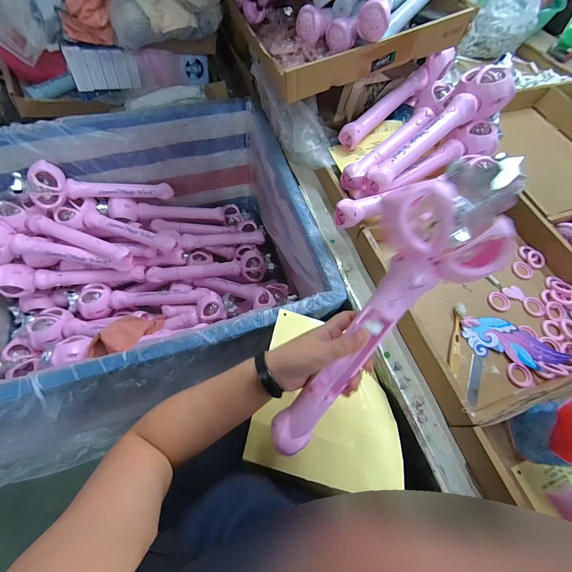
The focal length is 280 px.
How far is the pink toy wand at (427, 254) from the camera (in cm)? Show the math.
Edges: (274, 417), (517, 197)
Real size ≈ 35.0 cm
Size in the image = √((517 - 274)² + (417 - 197)²) = 328 px
Distance = focal length · real size / size in the image = 280 · 35.0 / 328 = 29.9 cm
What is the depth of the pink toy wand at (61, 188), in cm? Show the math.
Edges: (26, 171), (171, 198)
Real size ≈ 40.6 cm
Size in the image = √((171 - 26)² + (198 - 171)²) = 147 px
Distance = focal length · real size / size in the image = 280 · 40.6 / 147 = 77.3 cm
